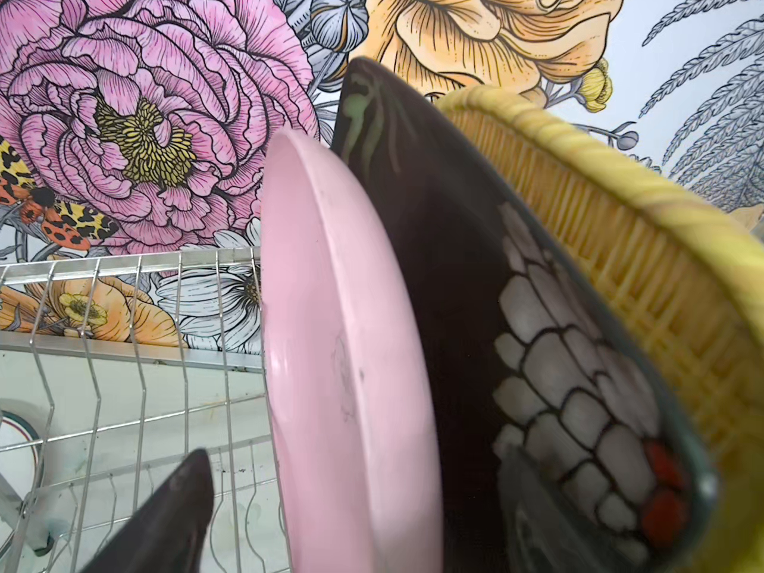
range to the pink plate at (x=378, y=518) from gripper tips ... 1.8 centimeters
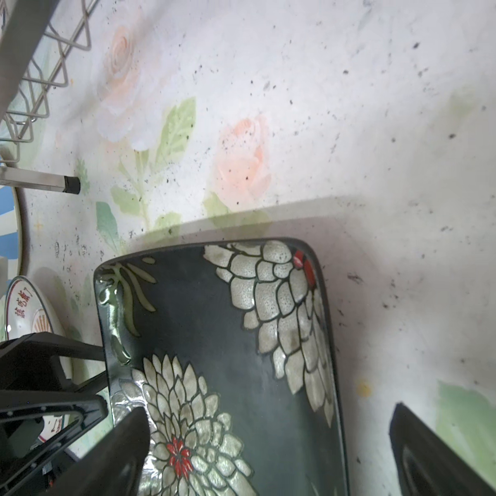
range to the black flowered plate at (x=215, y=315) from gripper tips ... 7.9 centimeters
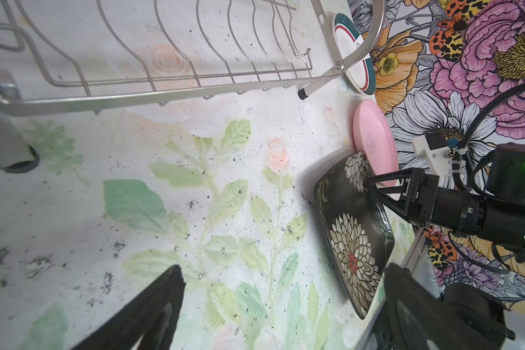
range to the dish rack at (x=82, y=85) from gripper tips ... 19.0 centimeters
